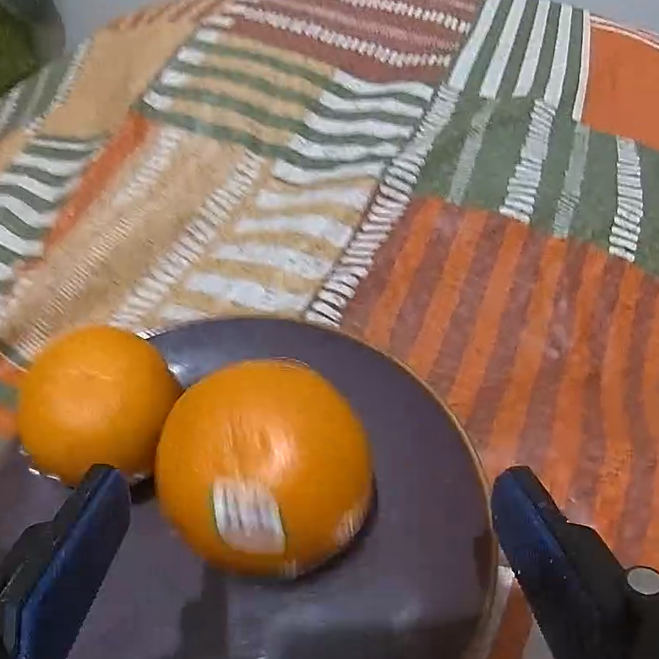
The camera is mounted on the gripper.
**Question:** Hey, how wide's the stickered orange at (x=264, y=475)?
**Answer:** 0.065 metres

